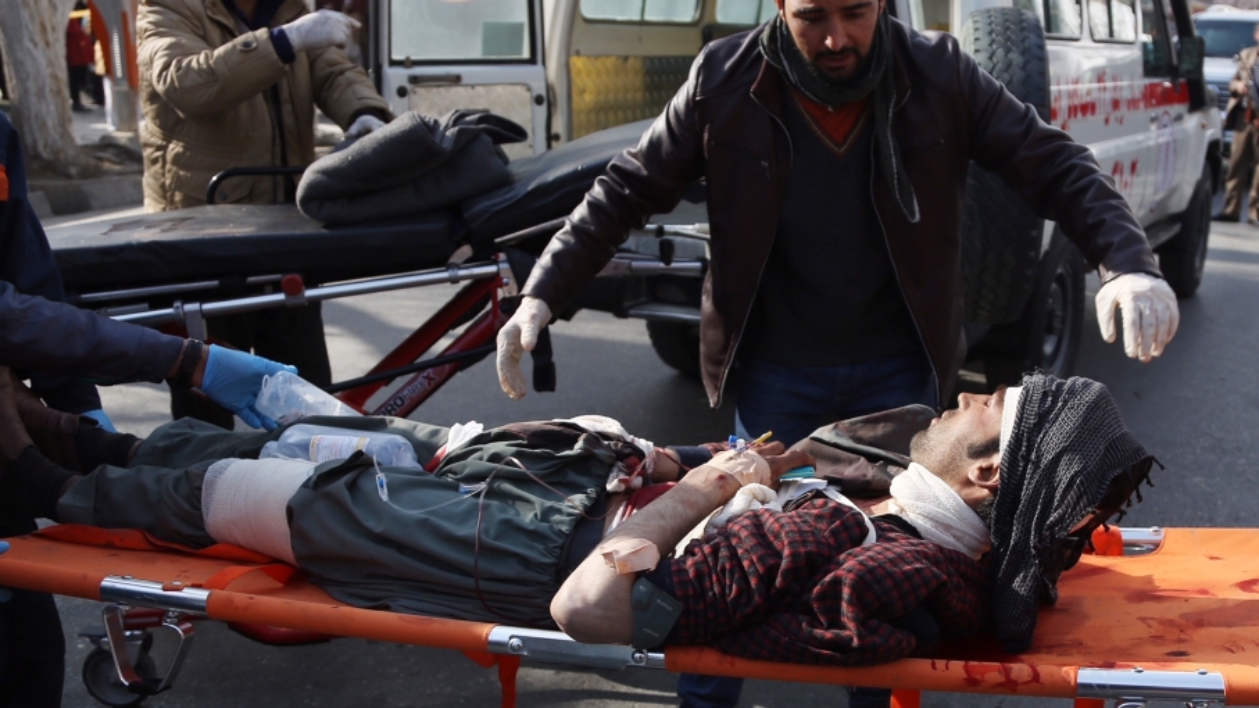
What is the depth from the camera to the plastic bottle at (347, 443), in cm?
275.2
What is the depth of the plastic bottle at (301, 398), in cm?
289.5
